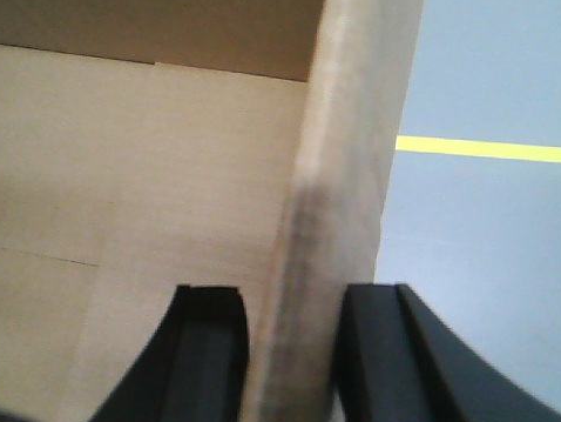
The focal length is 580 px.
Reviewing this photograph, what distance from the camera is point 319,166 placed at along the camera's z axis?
87mm

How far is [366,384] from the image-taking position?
8.2 cm

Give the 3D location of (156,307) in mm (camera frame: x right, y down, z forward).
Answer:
(-67, 52, 317)

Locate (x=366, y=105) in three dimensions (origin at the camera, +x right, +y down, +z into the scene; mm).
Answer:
(16, -19, 102)

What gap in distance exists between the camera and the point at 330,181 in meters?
0.09

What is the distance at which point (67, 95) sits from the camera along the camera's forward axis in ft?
1.16

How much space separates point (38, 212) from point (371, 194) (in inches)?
10.41

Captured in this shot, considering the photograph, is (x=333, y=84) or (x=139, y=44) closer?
(x=333, y=84)

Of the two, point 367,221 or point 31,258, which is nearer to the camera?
point 367,221

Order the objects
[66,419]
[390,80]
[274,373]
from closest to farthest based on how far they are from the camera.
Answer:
[274,373] → [390,80] → [66,419]

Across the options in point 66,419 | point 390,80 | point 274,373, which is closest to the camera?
point 274,373

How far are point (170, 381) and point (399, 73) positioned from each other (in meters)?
0.10

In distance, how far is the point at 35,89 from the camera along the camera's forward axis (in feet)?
1.16

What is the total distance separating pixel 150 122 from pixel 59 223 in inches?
3.08

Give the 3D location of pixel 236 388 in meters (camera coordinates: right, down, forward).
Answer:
(-0.006, 0.026, 0.088)

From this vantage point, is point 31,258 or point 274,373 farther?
point 31,258

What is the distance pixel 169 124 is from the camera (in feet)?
1.10

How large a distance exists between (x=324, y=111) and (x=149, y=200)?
25.6cm

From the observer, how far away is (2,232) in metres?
0.34

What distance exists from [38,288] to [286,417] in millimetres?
282

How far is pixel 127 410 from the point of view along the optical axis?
78 millimetres

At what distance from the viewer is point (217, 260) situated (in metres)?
0.32

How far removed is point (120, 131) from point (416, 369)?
0.29 metres
